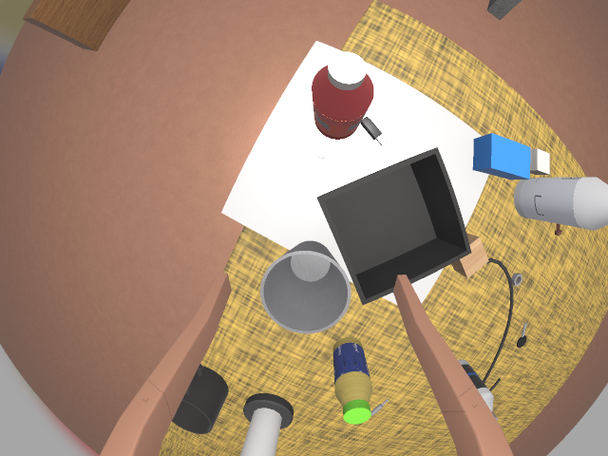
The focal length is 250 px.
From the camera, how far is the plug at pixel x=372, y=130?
~292 millimetres
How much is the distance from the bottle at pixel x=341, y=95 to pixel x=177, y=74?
~1166 millimetres
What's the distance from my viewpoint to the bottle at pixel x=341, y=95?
~187 millimetres
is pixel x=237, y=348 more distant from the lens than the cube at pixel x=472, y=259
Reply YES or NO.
YES
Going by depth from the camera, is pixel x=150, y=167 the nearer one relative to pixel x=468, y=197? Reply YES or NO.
NO
